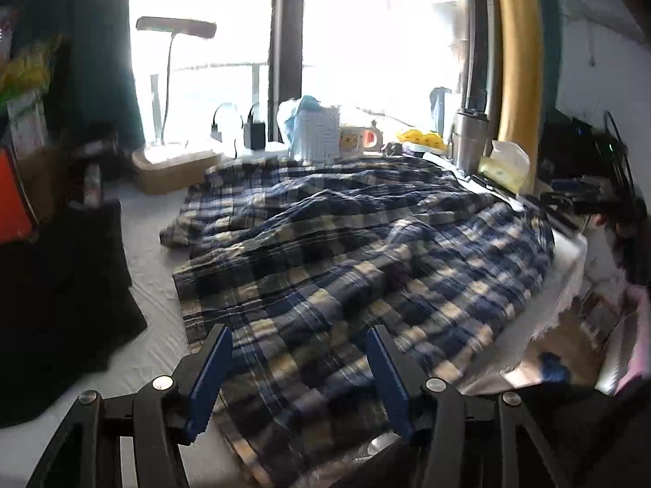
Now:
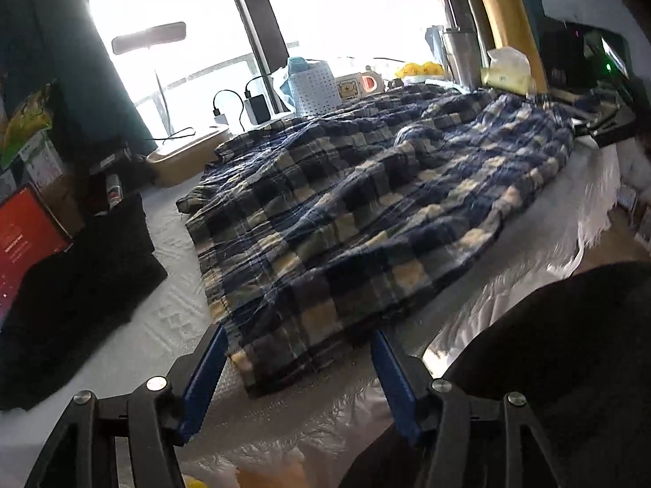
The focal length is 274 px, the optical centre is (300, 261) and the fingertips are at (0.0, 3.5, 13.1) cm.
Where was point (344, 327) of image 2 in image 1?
[334, 443]
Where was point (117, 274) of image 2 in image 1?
[92, 302]
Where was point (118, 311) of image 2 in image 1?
[94, 349]
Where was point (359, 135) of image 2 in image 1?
[359, 216]
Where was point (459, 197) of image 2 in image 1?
[441, 322]
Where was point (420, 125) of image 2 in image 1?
[418, 221]
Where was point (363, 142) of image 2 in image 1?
[361, 224]
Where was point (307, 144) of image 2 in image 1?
[310, 219]
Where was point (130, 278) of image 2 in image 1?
[106, 313]
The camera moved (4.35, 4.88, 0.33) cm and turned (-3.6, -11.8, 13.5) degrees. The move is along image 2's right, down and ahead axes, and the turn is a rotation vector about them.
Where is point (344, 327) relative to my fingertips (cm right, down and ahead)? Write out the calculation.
Same point in image 1: (334, 443)
Lens distortion: too large to triangulate
Depth by eye: about 11.2 cm
Right of the camera = (x - centre x) * depth / focal length = (344 - 300) * 11.2 / 274 = 1.8 cm
Down from the camera = (y - centre y) * depth / focal length = (327 - 261) * 11.2 / 274 = 2.7 cm
Offset = (right, down, depth) - fingertips = (1.8, 2.7, 11.2) - (0.0, 3.5, 13.1) = (1.8, -0.8, -1.9) cm
Between the fingers? maybe
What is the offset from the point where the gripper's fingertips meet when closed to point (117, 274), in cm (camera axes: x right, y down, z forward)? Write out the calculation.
Same point in image 1: (92, 302)
Lens distortion: large, but it mostly cancels out here
Corrected for the turn = (92, 302) rotated by (3.6, 11.8, -13.5) degrees = (182, 316)
Shift in x = 182 - 117 = 65 px
Pixels from centre = 182 - 300 = -118 px
Depth = (focal length * move right - pixels from centre * move ahead) / shift = (274 * 4.35 - (-118) * 0.33) / 65 = (1191.9 - (-38.94)) / 65 = 1230.84 / 65 = 18.9 cm
Right of the camera: about -15.0 cm
Down from the camera: about 1.0 cm
Offset = (right, down, depth) - fingertips = (-15.0, 1.0, 18.9) - (0.0, 3.5, 13.1) = (-15.0, -2.5, 5.8) cm
Between the fingers? no
